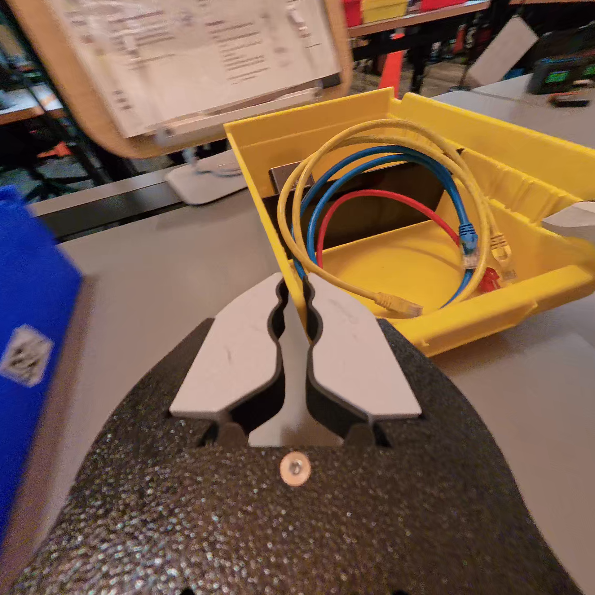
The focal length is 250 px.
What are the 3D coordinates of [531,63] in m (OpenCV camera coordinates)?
(2.149, -2.155, 2.298)

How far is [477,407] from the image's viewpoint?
165 millimetres

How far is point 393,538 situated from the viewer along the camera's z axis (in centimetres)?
4.1

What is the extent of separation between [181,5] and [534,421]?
0.481m

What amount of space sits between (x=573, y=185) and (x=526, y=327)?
102 mm

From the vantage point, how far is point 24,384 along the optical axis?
0.186m

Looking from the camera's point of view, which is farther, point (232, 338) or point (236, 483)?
point (232, 338)

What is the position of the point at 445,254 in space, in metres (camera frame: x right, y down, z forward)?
(0.146, -0.042, 0.245)

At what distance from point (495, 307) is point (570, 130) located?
51.5 centimetres

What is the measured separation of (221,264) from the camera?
0.287 meters

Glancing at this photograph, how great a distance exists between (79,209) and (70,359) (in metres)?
0.314

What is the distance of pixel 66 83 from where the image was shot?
0.249 metres

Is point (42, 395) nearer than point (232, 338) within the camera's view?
No

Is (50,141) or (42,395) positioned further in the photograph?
(50,141)

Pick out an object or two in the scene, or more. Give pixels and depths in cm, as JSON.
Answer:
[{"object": "black switch", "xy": [378, 214], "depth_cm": 25.3}, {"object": "green display", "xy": [560, 77], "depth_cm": 51.5}, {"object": "yellow bin", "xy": [467, 325], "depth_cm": 13.8}, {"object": "blue bin", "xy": [32, 289], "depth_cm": 21.5}]

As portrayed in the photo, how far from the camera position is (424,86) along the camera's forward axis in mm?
3207

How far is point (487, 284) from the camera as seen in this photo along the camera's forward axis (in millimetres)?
201

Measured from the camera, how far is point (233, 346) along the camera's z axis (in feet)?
0.269
